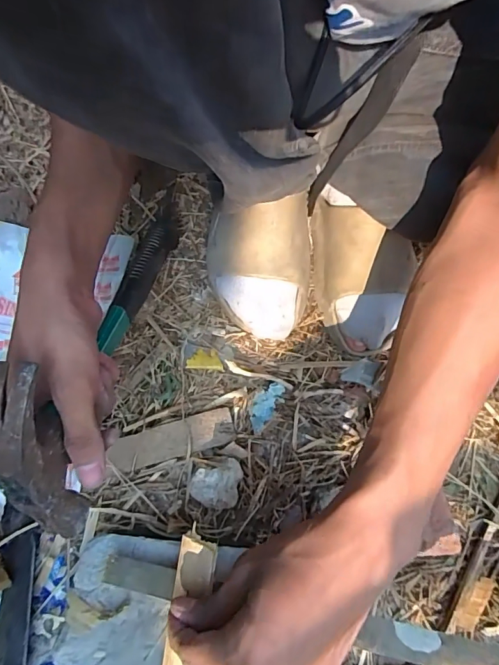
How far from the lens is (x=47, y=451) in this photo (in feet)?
0.839

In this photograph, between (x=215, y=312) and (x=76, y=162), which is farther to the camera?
(x=215, y=312)

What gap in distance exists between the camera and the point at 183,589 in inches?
11.89

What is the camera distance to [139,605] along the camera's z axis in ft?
1.064

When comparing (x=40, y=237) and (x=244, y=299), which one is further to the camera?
(x=244, y=299)

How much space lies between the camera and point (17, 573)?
370mm

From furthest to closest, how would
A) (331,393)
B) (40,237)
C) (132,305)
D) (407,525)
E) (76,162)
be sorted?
(331,393)
(132,305)
(76,162)
(40,237)
(407,525)

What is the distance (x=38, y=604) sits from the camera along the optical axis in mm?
377

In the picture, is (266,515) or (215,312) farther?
(215,312)

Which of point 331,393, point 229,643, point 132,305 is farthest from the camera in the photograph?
point 331,393

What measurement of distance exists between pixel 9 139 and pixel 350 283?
0.486m

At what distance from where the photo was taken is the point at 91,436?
0.267m

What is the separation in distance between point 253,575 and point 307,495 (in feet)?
0.503

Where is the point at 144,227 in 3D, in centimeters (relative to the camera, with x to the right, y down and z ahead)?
(-13.0, -13.0, 53.1)

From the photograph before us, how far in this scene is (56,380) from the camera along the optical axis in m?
0.257

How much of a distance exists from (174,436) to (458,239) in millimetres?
299

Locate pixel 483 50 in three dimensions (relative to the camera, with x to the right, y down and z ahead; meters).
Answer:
(0.174, -0.210, 0.329)

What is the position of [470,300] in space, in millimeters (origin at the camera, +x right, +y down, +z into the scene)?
(133, -19, 266)

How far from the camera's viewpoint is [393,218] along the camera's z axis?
1.282 ft

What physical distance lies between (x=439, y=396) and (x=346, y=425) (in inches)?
6.99

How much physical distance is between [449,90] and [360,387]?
269 mm

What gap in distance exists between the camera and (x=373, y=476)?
25.4 centimetres

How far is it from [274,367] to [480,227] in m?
0.244
